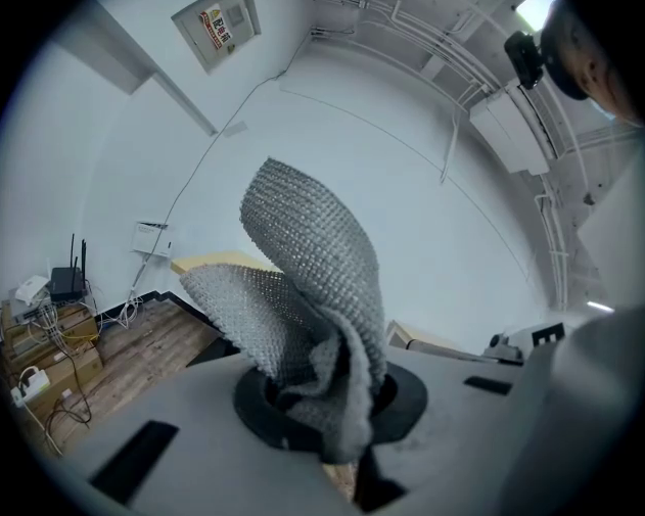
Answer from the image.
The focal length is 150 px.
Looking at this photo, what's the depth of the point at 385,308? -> ~1176 mm.
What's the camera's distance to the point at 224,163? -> ~972 mm.
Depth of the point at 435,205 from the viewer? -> ~1110 mm.
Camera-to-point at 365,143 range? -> ~1021 mm.
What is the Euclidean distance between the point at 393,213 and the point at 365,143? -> ~598 mm.
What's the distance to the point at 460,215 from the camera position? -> ~1136 mm.
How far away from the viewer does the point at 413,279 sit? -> ~1165 mm.
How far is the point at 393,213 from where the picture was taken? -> ~1096 mm.
